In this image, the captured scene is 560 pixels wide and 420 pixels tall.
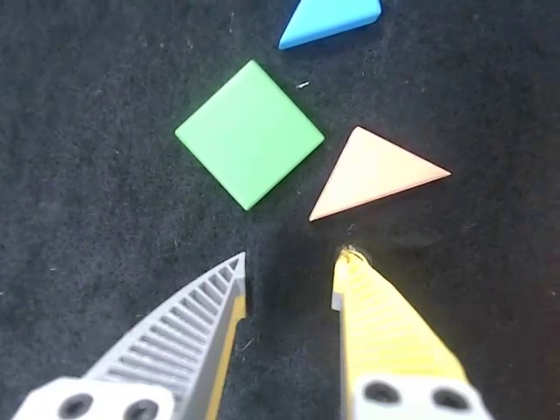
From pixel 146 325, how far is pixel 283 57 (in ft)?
0.314

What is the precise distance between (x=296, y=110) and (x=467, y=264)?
0.081m

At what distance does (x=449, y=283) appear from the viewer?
141 mm

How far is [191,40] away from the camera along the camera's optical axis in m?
0.137

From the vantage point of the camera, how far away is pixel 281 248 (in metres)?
0.140

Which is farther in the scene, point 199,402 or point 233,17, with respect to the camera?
point 233,17

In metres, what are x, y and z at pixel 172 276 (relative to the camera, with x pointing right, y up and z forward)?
(-0.035, -0.025, 0.141)

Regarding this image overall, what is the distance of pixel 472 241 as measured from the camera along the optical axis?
0.461 ft

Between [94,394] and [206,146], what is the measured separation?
0.258 feet

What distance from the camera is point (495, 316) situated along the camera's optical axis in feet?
0.466

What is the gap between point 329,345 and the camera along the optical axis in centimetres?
14.2

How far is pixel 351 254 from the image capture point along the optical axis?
0.134 metres

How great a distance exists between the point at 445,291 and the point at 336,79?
3.30 inches

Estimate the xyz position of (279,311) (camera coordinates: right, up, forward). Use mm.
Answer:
(3, -38, 142)

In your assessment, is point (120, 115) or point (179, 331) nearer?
point (179, 331)

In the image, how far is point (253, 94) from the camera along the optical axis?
126 mm

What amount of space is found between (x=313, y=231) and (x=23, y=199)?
0.102 meters

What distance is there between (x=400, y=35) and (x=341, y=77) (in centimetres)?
2.4

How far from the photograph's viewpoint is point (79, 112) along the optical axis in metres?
0.138

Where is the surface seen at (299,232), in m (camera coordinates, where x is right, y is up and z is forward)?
(0.010, -0.010, 0.140)

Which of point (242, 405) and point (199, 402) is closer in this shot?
point (199, 402)
